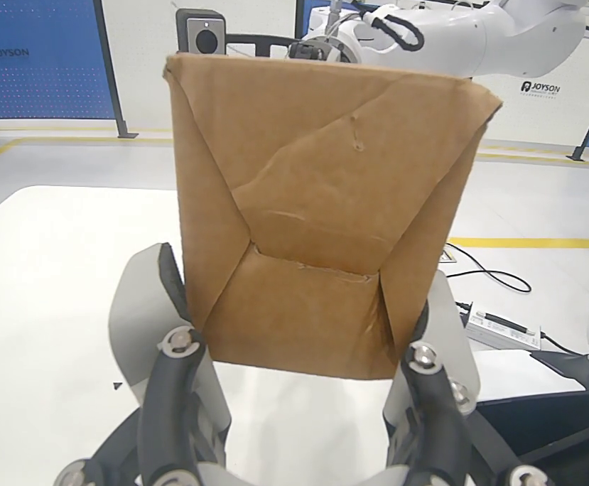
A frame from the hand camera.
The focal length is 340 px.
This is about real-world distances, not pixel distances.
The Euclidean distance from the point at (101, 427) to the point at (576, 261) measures 2150 millimetres.
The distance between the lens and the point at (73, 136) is 2905 millimetres.
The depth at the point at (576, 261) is 1672 millimetres.
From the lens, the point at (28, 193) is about 580 millimetres away.
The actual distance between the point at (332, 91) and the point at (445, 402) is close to 77 millimetres.
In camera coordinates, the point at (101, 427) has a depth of 254 millimetres.
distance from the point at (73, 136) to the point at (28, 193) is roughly 2830 millimetres
